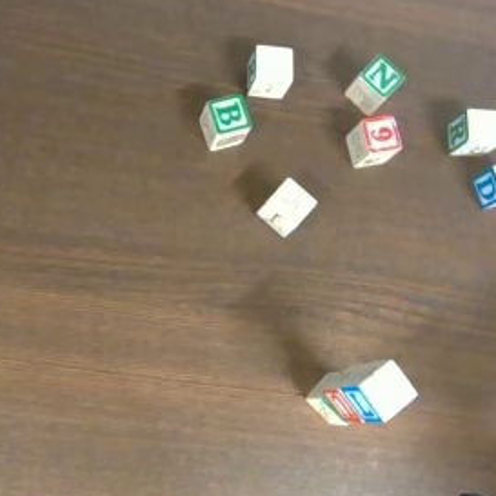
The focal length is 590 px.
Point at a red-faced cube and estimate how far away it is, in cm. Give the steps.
Pixel: (373, 138)
Opposite edges: (350, 149), (398, 133)
Span in pixels = √((398 − 350)² + (149 − 133)²) = 51 px
Real span ≈ 3.9 cm
Distance = focal length × real span / span in pixels = 590 × 3.9 / 51 = 45.1 cm
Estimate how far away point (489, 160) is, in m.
0.524
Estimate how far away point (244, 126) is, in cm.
46.4
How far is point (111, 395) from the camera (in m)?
0.451
